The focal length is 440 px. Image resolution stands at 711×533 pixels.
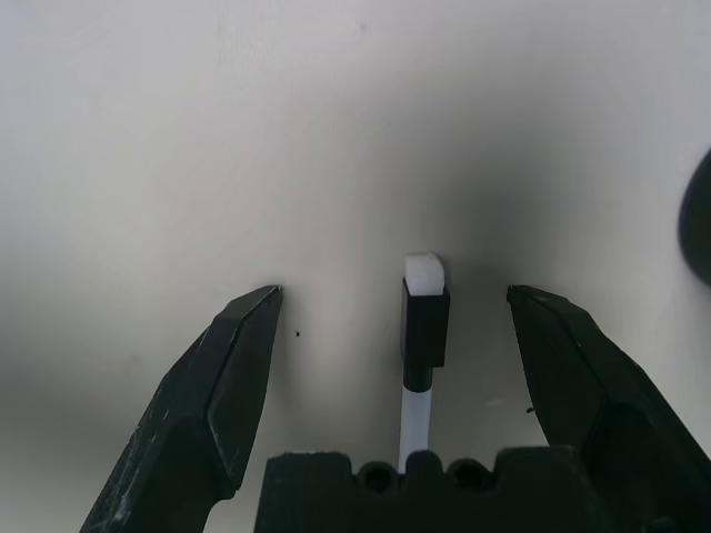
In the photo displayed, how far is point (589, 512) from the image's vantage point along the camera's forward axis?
0.181ft

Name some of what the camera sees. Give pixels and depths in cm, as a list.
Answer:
- thin white pen (423, 354): 12.2 cm

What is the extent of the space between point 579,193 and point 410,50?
5.8 cm

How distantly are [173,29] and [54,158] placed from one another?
44mm

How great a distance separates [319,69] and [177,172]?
43mm

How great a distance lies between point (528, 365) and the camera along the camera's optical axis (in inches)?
4.38

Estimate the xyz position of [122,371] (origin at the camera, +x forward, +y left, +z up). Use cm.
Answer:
(13.5, 7.0, -3.3)

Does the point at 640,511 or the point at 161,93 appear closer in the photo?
the point at 640,511

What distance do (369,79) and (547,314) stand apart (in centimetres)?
6.9

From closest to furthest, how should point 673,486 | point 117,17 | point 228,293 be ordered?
point 673,486
point 117,17
point 228,293

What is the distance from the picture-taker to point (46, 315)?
0.414ft

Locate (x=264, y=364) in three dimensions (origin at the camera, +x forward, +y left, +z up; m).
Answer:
(0.110, 0.021, -0.025)

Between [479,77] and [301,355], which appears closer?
[479,77]

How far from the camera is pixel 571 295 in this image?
128 millimetres

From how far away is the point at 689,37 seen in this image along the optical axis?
0.331ft

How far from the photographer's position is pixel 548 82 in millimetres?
104

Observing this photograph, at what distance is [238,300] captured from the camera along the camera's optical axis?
11.0 centimetres

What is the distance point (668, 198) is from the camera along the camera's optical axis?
11.7cm
